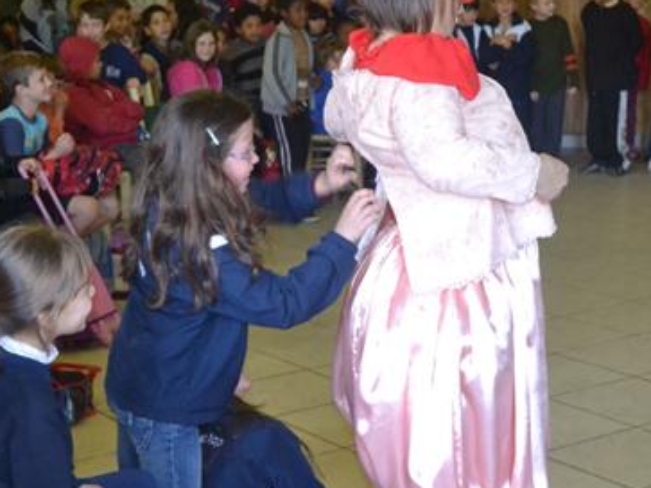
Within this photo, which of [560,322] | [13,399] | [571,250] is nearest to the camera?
[13,399]

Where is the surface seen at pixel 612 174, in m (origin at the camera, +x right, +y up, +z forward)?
(2.00, 0.48, 10.10)

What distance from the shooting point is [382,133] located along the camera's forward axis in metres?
2.95

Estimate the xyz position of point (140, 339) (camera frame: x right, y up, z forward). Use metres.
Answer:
(-0.39, -0.20, 3.07)

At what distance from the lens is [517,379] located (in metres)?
2.97

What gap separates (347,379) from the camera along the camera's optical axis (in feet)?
10.2

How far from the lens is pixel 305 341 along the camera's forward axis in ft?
19.6

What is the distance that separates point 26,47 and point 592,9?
401cm

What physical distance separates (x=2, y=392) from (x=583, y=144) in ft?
29.9

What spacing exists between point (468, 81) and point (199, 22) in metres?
5.96

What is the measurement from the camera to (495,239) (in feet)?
9.68

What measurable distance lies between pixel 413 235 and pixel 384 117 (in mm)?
244

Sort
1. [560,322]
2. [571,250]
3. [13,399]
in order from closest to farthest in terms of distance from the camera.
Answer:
[13,399], [560,322], [571,250]

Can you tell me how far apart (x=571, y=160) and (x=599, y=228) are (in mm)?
2871

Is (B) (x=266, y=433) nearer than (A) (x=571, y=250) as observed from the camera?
Yes

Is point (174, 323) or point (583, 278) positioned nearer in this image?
point (174, 323)

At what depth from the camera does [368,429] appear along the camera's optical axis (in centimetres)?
300

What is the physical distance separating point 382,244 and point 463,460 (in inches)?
18.7

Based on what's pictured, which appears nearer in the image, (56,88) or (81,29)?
(56,88)

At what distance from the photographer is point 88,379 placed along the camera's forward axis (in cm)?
512

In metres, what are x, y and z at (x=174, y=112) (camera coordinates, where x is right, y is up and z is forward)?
(-0.31, 0.27, 3.02)

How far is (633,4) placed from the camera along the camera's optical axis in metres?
10.7

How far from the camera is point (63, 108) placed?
6890mm
